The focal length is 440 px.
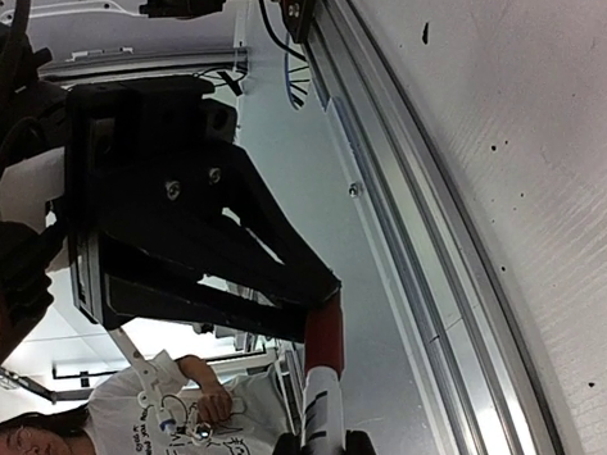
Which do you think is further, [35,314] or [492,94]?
[492,94]

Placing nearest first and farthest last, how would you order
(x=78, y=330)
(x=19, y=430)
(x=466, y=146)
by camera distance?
(x=466, y=146)
(x=19, y=430)
(x=78, y=330)

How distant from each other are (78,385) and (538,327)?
3.479m

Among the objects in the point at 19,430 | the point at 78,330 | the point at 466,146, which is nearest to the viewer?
the point at 466,146

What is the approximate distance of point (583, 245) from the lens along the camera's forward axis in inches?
5.66

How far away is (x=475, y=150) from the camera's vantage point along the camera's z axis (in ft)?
0.668

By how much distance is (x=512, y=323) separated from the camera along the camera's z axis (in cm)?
18.7

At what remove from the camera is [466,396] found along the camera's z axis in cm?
21.0

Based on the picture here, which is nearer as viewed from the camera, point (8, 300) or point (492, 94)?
point (8, 300)

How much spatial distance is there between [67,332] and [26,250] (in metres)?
2.834

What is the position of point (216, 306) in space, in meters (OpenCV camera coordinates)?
(-0.029, 0.026, 0.142)

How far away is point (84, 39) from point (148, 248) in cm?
65.3

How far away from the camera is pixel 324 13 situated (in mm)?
353

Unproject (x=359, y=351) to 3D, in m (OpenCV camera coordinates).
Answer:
(0.046, 0.104, 0.356)

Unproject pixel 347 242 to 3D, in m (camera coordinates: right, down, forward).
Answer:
(0.036, 0.013, 0.361)

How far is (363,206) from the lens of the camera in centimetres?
30.6

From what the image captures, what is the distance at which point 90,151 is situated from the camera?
5.53 inches

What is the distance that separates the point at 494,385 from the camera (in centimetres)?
18.8

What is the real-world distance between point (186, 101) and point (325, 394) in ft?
0.373

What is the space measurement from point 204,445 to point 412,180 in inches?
34.21

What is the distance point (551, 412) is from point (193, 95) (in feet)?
0.657

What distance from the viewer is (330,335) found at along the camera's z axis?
12.7 cm
